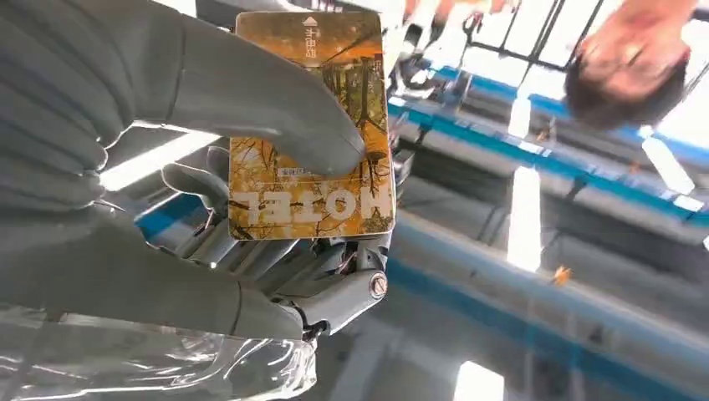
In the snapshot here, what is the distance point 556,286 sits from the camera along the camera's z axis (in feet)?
7.59

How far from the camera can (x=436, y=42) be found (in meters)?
1.77

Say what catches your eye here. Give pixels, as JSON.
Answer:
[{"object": "orange hotel card", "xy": [314, 205]}]

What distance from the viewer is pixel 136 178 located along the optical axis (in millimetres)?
2553

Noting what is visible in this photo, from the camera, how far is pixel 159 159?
2724 millimetres
